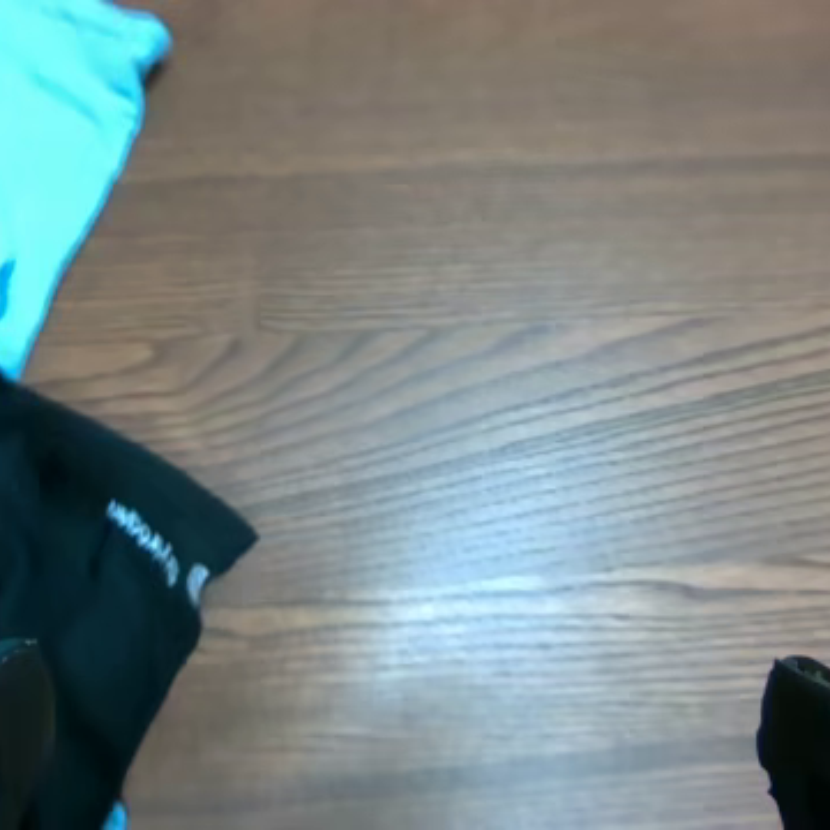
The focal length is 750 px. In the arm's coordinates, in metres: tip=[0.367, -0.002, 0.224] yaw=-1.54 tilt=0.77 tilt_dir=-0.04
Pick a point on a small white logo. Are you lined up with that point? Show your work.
Small white logo: at (123, 517)
Spot straight below the gripper: (368, 667)
Gap right in the picture ≈ -0.101 m
Gap up in the picture ≈ 0.056 m
Picture right, in the arm's axes = (cos(yaw), sin(yaw)) = (cos(-1.54), sin(-1.54)) = (0.031, -1.000)
Picture up, in the arm's axes = (-sin(yaw), cos(yaw)) = (1.000, 0.031)
Move = gap right × picture right + gap up × picture up = -0.101 × (0.031, -1.000) + 0.056 × (1.000, 0.031) = (0.053, 0.103) m
New position = tip + move = (0.367, -0.002) + (0.053, 0.103) = (0.420, 0.101) m
Length of the move = √(0.053² + 0.103²) = 0.116 m
Lined up (within 0.02 m)? 0.116 ≥ 0.02, so no
